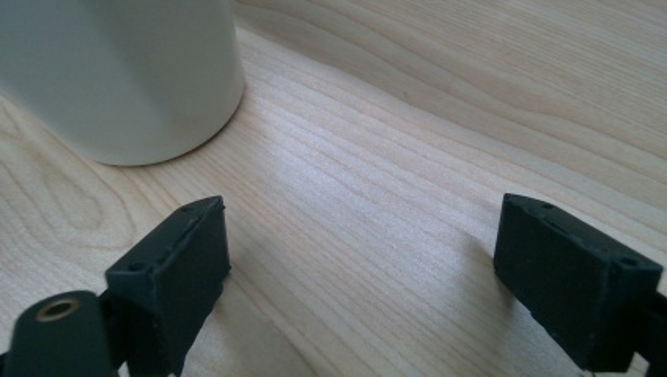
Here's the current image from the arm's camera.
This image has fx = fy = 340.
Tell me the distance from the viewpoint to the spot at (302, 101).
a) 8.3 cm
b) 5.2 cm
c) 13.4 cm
c)

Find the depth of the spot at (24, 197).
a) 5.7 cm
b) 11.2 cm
b)

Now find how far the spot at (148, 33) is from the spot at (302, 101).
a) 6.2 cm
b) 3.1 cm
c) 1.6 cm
a)

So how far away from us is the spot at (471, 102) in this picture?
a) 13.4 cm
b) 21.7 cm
a)

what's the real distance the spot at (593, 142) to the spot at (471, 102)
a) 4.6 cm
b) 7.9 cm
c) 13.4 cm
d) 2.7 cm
a)

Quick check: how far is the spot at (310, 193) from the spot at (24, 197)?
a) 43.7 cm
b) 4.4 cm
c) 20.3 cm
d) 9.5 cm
d)

